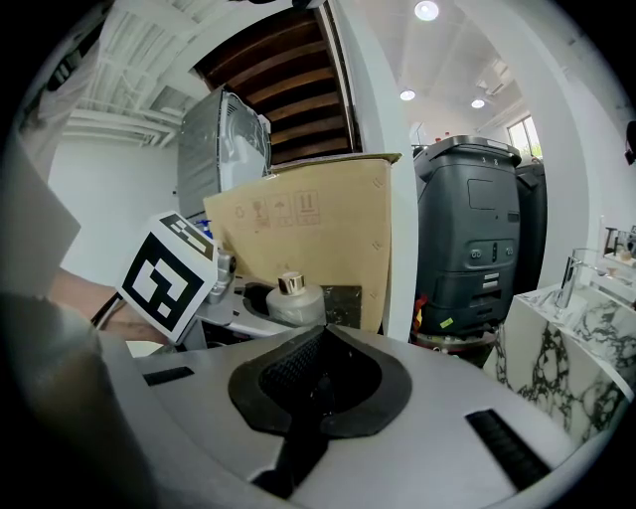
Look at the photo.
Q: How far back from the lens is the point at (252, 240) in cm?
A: 36.1 centimetres
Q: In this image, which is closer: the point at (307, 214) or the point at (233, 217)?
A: the point at (307, 214)
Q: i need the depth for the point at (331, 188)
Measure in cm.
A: 27.4 centimetres
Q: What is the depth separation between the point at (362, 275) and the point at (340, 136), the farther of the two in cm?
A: 126.3 centimetres
